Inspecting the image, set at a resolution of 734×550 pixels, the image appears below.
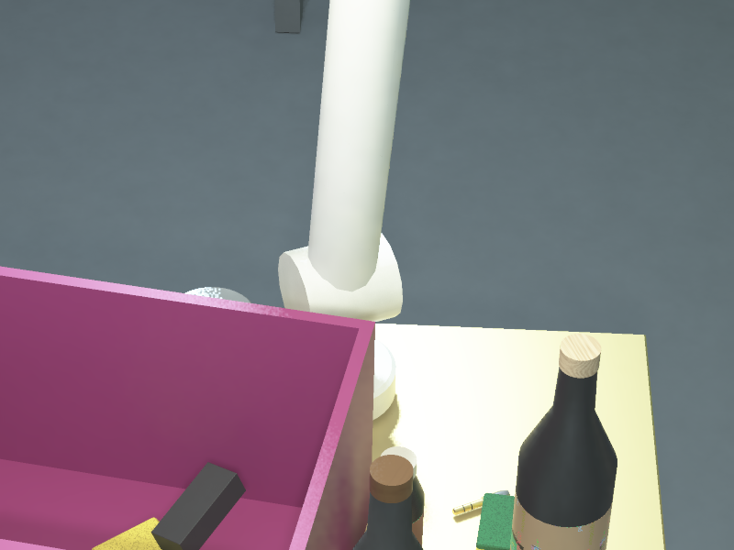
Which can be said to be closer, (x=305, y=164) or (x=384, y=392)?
(x=384, y=392)

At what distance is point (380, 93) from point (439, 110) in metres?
1.85

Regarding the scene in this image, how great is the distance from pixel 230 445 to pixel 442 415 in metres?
0.23

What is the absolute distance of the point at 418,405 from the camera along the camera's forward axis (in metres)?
1.86

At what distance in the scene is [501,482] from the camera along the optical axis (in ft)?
5.85

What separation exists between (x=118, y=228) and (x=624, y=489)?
1531 millimetres

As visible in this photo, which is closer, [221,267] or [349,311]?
[349,311]

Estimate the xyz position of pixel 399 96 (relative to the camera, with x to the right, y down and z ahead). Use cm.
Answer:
(5.6, -30.6, 344.8)

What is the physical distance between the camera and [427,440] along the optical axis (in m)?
1.82

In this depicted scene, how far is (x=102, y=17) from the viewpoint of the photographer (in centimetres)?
362.5

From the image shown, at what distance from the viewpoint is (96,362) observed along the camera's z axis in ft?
5.54

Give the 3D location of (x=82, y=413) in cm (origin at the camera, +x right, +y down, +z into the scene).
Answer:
(-24.6, 12.0, 173.3)

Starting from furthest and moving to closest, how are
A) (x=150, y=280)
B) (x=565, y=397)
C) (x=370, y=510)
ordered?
(x=150, y=280) > (x=565, y=397) > (x=370, y=510)

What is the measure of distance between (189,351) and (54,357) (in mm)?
123

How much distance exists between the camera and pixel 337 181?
1.65m

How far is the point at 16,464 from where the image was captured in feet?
5.86

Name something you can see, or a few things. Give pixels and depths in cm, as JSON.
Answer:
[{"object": "block", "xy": [199, 510], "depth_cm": 166.1}]

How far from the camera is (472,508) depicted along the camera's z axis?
5.745 feet
